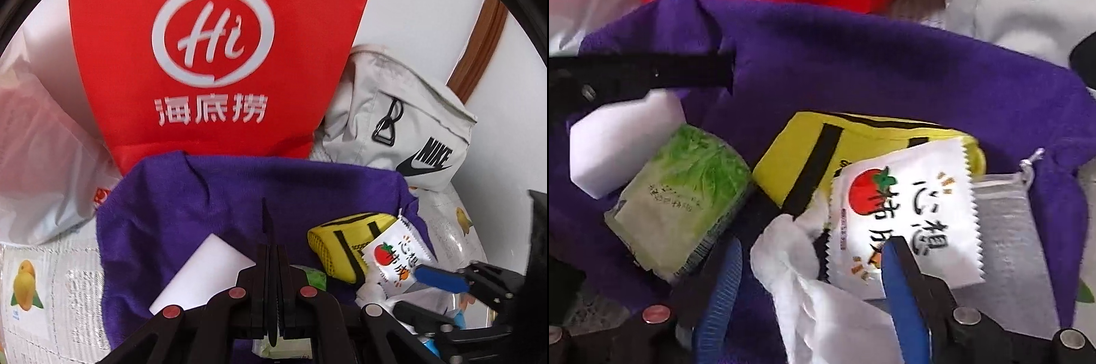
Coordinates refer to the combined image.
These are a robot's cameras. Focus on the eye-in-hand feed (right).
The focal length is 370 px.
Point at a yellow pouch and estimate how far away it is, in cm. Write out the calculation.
Pixel: (803, 151)
Edges: (752, 172), (952, 129)
Size in pixels = √((952 - 752)² + (172 - 129)²) = 205 px
Physical size ≈ 10.3 cm
Depth = focal length · physical size / size in pixels = 370 · 10.3 / 205 = 18.6 cm
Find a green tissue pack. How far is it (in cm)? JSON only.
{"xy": [683, 198], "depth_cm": 17.9}
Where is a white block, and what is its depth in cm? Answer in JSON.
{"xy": [605, 133], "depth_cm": 20.5}
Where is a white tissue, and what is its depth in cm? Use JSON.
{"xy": [821, 318], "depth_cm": 12.7}
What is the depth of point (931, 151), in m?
0.149
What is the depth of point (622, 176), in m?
0.211
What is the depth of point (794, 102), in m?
0.235
